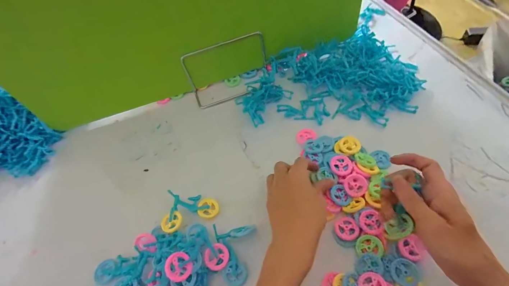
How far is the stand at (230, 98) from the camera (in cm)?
49.3
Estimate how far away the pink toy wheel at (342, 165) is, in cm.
37.9
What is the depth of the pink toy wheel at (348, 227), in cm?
33.9
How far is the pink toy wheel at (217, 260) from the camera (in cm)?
33.0
